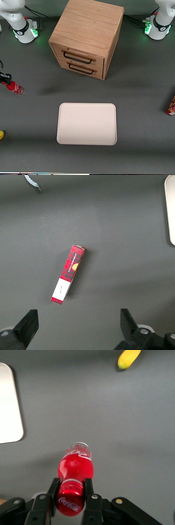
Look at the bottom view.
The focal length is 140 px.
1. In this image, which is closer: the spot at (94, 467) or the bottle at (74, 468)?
the bottle at (74, 468)
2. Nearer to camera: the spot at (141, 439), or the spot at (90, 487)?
I'd say the spot at (90, 487).
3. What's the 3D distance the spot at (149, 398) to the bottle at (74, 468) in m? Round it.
About 0.45 m apart.
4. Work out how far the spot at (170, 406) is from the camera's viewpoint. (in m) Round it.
That's 0.51 m.
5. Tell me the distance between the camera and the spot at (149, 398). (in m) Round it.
Roughly 0.50 m from the viewpoint.
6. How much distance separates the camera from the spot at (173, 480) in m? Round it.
Depth: 0.55 m.
